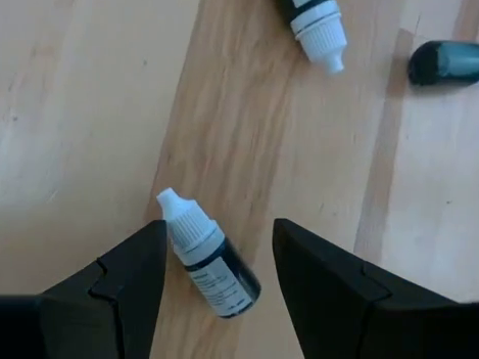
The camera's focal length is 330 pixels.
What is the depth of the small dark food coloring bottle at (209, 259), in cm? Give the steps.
True span ~ 4.8 cm
Edge pixels: (162, 192), (246, 310)
Apparent span = sqrt((246 - 162)**2 + (310 - 192)**2) = 145 px
Depth = focal length * true span / apparent span = 330 * 4.8 / 145 = 10.9 cm
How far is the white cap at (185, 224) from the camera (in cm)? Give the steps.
True span ~ 2.3 cm
Edge pixels: (157, 195), (202, 242)
Apparent span = sqrt((202 - 157)**2 + (242 - 195)**2) = 65 px
Depth = focal length * true span / apparent span = 330 * 2.3 / 65 = 11.7 cm
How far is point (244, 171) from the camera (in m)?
0.131
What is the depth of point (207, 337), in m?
0.126
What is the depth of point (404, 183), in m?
0.149
